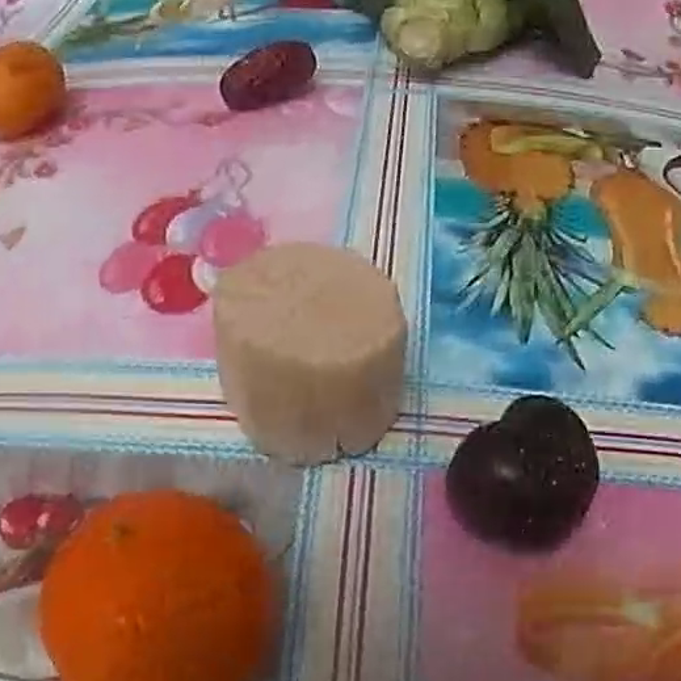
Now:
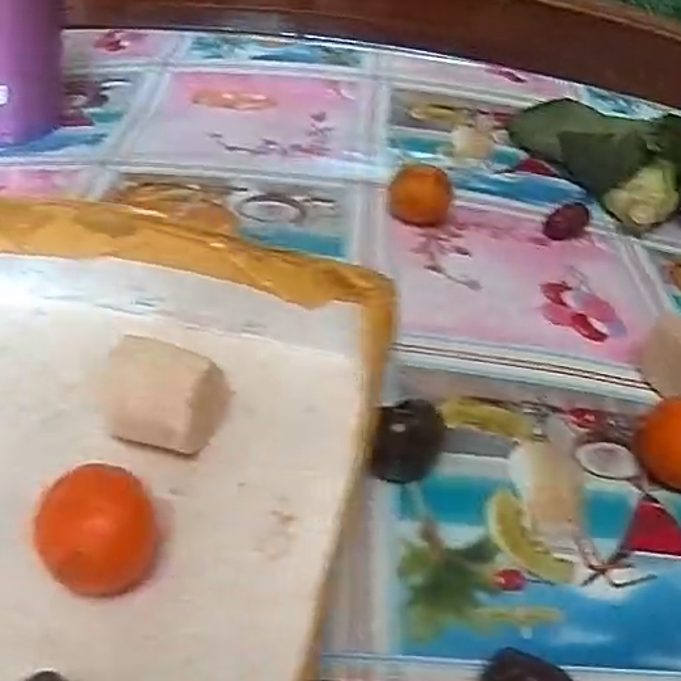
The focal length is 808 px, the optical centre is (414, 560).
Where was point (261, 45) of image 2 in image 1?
out of view
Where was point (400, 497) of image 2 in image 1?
out of view
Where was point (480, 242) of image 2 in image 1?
[94, 145]
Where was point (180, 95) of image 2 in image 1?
out of view
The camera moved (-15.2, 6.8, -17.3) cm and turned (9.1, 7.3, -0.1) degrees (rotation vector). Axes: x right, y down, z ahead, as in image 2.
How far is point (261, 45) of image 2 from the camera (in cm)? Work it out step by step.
Match in image 1: out of view, so can't triangulate
Depth by eye: about 47.8 cm
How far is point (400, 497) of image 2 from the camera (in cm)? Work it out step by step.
Match in image 1: out of view, so can't triangulate
Depth by eye: about 25.8 cm
